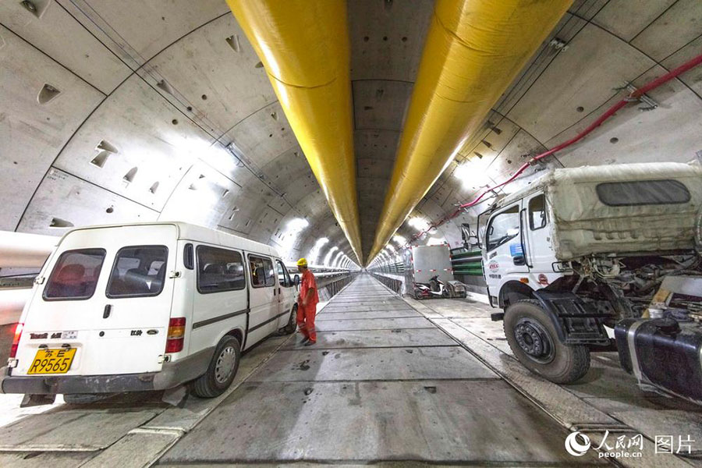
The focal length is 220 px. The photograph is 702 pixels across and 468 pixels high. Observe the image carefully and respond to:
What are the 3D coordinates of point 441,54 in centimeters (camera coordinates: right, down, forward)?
(92, -181, 221)

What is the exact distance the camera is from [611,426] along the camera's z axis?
1807 millimetres

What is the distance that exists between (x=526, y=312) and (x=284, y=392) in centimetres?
314

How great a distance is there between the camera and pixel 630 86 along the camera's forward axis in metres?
3.02

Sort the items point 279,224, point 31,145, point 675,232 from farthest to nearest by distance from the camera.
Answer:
point 279,224
point 31,145
point 675,232

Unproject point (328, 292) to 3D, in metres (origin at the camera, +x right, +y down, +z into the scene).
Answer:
(-1.35, 3.52, 13.23)

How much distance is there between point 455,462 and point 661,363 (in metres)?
1.86

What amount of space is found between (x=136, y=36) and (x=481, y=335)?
7.01m

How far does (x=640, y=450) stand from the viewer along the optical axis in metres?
1.59

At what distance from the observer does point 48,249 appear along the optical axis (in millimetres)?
3002

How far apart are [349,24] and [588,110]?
396 centimetres

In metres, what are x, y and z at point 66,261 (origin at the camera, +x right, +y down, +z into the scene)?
(-2.94, 0.29, 2.26)

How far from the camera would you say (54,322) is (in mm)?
2033

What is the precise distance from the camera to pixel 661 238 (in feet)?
7.55

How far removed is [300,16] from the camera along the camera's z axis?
1715 mm

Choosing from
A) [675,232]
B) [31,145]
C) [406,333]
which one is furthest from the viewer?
[406,333]

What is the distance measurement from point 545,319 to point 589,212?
1.29m

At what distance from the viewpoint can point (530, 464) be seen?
150cm

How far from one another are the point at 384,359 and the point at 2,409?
14.5 feet

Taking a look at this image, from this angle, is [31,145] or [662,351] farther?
[31,145]

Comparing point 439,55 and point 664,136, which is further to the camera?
point 664,136

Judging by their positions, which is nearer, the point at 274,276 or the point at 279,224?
the point at 274,276

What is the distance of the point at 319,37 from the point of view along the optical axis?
1939 millimetres
